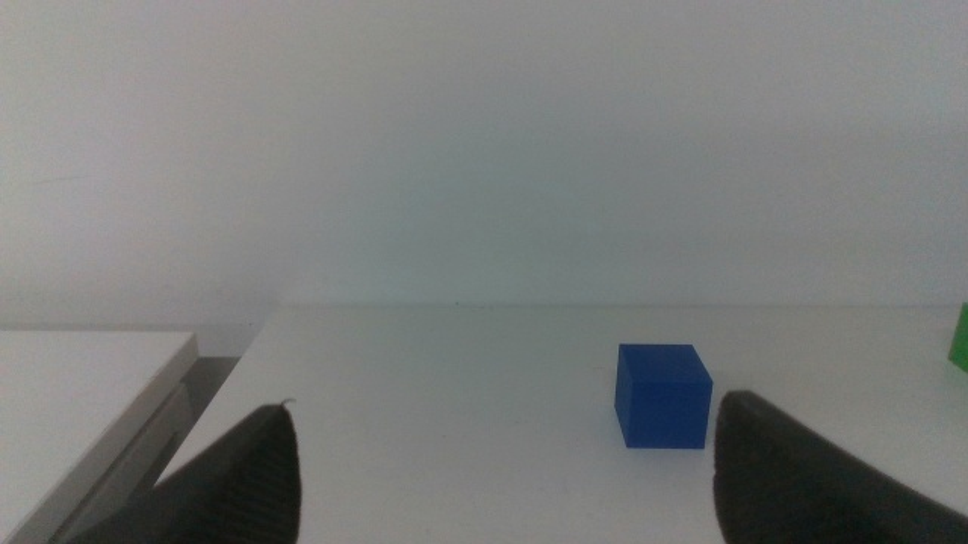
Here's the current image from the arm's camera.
<question>Is the blue cube left or right of the robot hand?</question>
<answer>right</answer>
<question>With 0.5 meters more along my pointing direction, would I still be short of the blue cube? Return a boolean.</question>
<answer>false</answer>
